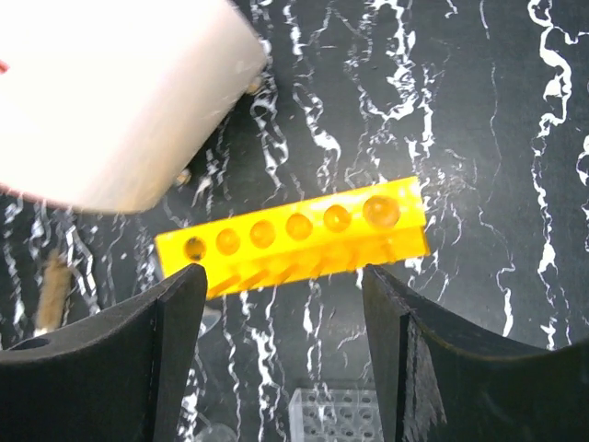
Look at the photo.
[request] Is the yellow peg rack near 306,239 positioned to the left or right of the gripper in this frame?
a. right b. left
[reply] a
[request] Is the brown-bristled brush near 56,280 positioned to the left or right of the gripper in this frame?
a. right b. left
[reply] b
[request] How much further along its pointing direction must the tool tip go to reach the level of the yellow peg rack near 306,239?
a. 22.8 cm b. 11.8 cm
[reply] b
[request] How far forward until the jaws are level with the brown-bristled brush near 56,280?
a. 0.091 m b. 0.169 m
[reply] b
